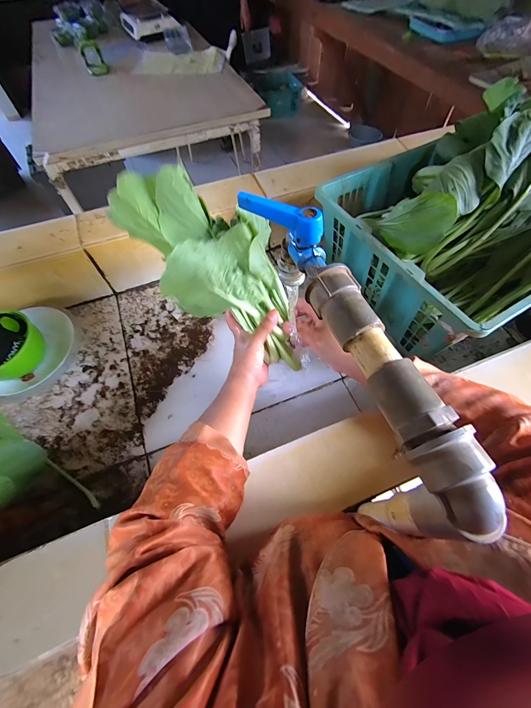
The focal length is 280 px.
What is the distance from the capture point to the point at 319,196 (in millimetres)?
532

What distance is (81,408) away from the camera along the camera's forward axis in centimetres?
55.1

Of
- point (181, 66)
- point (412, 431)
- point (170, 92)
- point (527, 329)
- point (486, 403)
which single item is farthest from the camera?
point (181, 66)

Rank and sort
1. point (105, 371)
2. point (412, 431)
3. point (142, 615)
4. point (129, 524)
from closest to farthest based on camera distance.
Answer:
point (412, 431), point (142, 615), point (129, 524), point (105, 371)

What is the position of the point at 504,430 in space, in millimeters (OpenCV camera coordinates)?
(244, 78, 291)

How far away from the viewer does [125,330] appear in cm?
63.8

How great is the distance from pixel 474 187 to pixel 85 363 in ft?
2.574

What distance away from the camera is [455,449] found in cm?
14.6

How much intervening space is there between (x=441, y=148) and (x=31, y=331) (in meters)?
0.904

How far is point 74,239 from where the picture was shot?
1.862 ft

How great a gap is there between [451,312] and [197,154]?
8.601 ft

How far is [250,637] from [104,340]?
59.9 cm

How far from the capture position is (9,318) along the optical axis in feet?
1.893

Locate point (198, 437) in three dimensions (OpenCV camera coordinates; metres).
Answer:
(-0.074, 0.094, 0.318)

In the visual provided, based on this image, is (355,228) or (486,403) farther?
(355,228)

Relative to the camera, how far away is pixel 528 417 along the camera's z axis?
284 millimetres

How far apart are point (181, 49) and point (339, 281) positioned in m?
2.280

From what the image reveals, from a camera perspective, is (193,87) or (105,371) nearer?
(105,371)

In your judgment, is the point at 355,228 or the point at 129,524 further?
the point at 355,228

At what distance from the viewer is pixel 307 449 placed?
1.188 feet

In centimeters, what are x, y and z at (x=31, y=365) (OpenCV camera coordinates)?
(-47.1, 2.3, 57.3)

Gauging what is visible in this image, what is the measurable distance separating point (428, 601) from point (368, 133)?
9.194 ft

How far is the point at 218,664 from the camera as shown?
152mm
